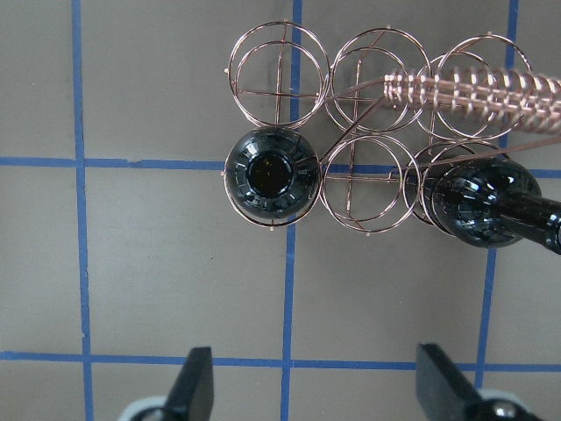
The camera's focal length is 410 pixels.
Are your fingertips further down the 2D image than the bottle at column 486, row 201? Yes.
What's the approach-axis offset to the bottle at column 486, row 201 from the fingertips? I'd say 0.135 m.
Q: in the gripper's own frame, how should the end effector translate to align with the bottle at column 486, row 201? Move 0.134 m right and 0.053 m up to align with the bottle at column 486, row 201.
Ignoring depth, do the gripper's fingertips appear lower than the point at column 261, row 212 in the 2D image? Yes.
